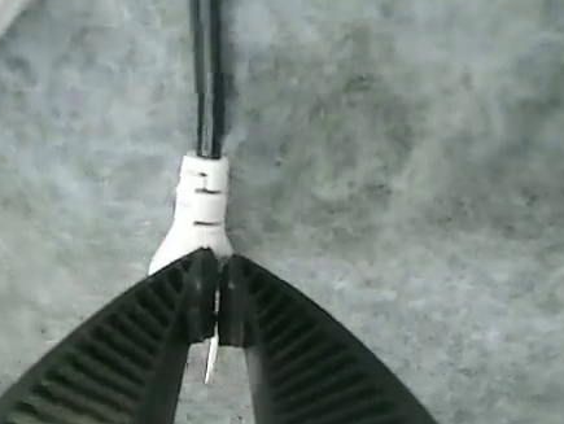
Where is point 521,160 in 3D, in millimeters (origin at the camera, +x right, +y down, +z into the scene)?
(48, -10, 118)

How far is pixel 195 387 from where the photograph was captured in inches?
5.78

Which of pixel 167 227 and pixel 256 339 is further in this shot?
pixel 167 227

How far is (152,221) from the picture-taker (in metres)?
0.12

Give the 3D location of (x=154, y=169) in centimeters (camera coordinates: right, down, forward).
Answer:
(-2.6, -0.9, 11.9)

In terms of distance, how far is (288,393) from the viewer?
0.303 ft

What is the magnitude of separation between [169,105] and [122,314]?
40 mm

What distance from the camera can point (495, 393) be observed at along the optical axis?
0.495 ft

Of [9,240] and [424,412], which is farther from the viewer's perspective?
[9,240]

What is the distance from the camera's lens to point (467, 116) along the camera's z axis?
11.3cm

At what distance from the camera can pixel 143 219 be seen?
0.12 meters

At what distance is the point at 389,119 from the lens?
113 millimetres

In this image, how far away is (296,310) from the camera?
10.9 centimetres

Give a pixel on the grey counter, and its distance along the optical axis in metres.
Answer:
(457, 61), 0.108 metres

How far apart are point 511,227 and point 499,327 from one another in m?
0.03

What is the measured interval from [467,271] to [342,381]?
5.1 centimetres

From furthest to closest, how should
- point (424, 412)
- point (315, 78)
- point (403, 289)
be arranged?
point (403, 289), point (315, 78), point (424, 412)
